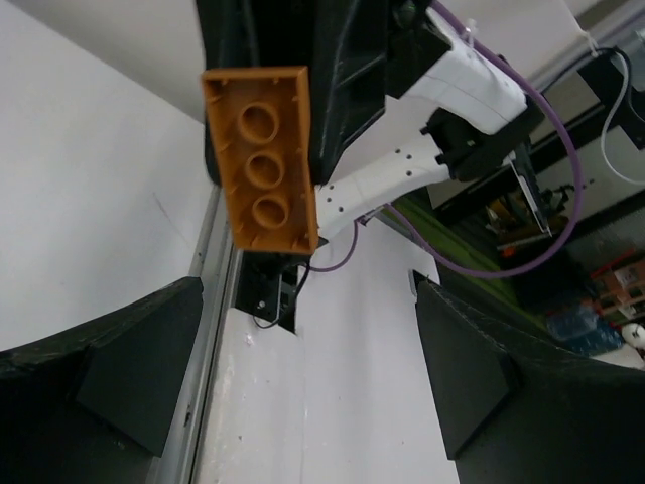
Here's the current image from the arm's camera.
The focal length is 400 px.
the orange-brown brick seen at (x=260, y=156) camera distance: 0.133 m
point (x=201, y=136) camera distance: 0.728 m
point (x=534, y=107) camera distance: 0.422 m
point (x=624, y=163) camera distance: 3.240 m
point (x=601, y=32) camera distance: 0.629 m
